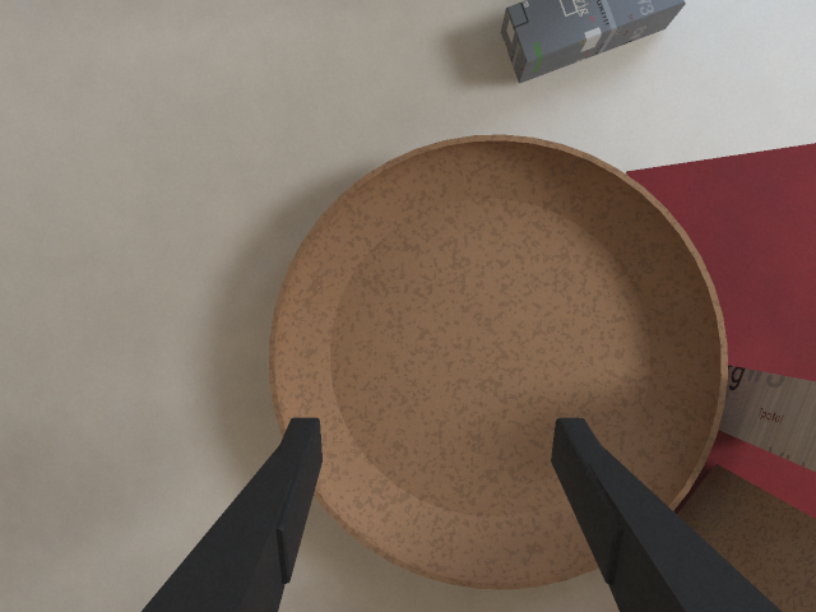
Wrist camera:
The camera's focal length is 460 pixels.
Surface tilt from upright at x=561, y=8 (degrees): 90
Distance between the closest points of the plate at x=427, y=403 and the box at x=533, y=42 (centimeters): 4.0
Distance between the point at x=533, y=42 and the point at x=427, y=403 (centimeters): 19.5
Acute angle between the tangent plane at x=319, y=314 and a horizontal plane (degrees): 26
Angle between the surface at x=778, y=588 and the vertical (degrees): 0
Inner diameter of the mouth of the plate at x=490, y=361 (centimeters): 21.9
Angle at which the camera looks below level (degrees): 86
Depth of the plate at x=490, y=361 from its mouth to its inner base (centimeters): 2.1
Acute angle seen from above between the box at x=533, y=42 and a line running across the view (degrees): 19
